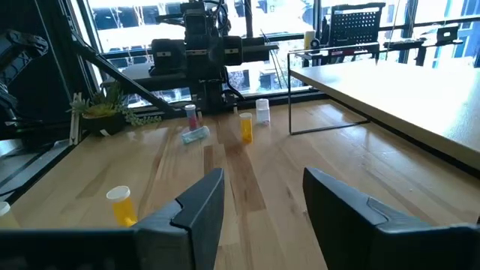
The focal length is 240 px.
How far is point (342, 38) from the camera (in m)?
2.512
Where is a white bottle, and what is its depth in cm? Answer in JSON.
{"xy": [262, 102], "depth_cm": 61.0}
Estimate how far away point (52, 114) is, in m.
0.733
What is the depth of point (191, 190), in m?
0.081
